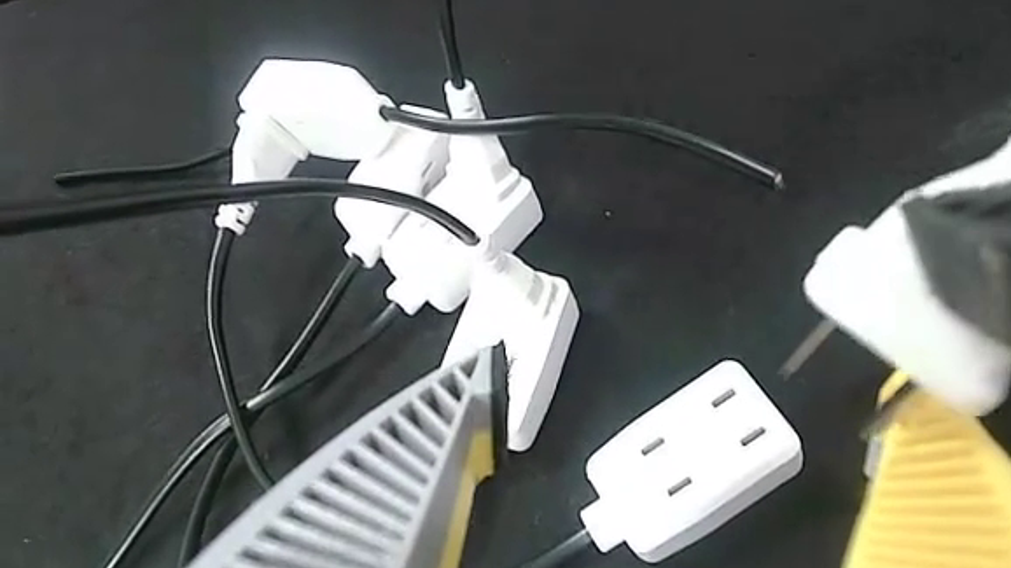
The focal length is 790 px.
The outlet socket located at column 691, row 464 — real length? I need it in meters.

0.058 m

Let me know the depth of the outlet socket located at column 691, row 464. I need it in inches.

7.9 in

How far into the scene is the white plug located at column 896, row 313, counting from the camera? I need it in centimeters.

10.4 cm

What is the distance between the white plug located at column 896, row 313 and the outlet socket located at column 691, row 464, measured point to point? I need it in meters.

0.109 m

